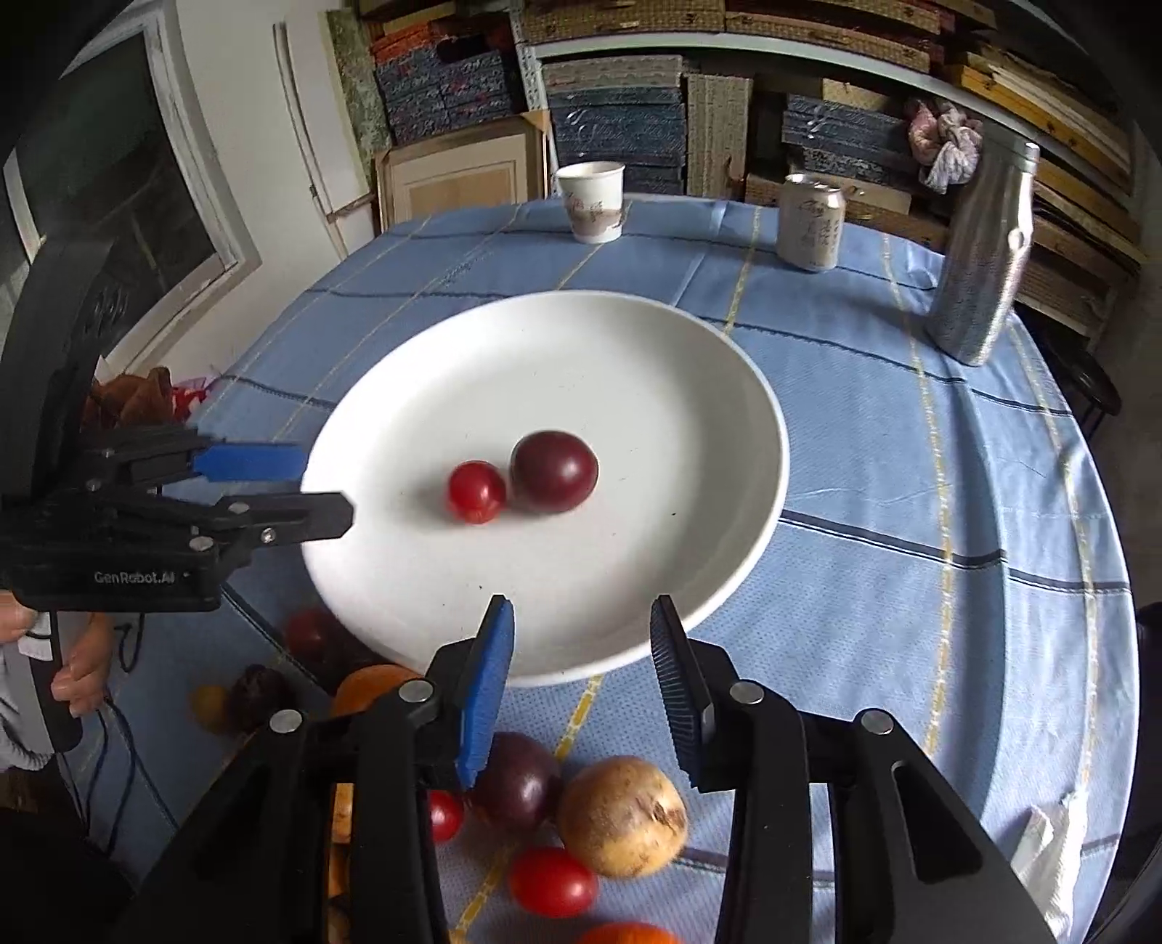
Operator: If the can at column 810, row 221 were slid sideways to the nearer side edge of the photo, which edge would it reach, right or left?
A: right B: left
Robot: A
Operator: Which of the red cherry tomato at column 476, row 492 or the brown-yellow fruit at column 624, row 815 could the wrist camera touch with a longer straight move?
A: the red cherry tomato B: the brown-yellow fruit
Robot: A
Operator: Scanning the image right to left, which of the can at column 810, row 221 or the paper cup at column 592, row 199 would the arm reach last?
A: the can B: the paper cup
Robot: B
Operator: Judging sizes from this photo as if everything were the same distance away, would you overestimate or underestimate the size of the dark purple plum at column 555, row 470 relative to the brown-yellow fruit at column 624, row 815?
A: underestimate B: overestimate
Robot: A
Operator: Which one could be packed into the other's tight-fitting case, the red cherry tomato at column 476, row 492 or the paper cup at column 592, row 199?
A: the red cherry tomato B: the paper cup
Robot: A
